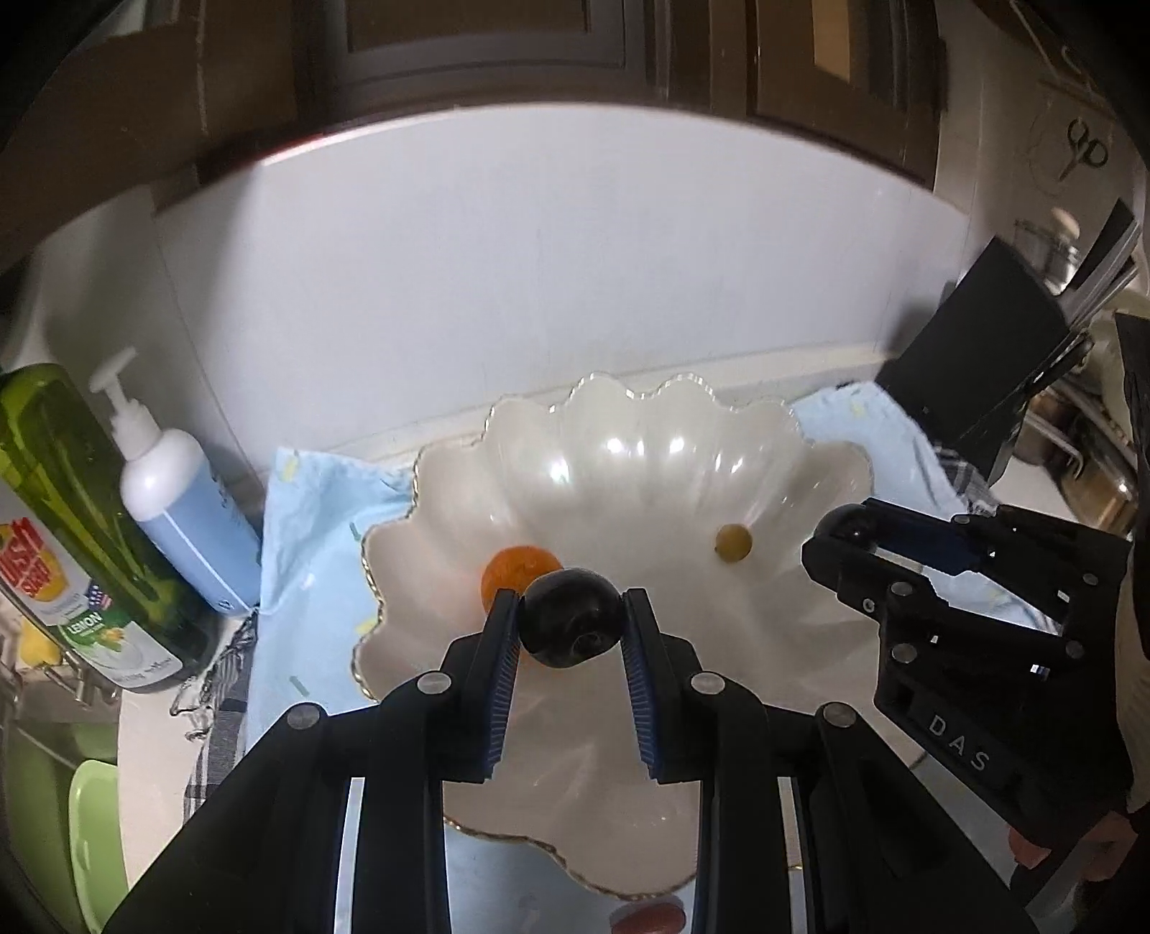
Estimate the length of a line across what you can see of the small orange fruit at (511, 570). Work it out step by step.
True size ≈ 3.9 cm
Edge pixels: (480, 590), (545, 550)
Apparent size = √((545 - 480)² + (590 - 550)²) = 76 px
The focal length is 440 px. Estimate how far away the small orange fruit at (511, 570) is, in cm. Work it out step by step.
Depth = focal length × true size / apparent size = 440 × 3.9 / 76 = 22.6 cm
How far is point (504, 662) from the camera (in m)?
0.09
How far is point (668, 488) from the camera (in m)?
0.28
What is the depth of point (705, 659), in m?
0.21
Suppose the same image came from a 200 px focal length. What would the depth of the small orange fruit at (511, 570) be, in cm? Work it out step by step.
Depth = focal length × true size / apparent size = 200 × 3.9 / 76 = 10.3 cm
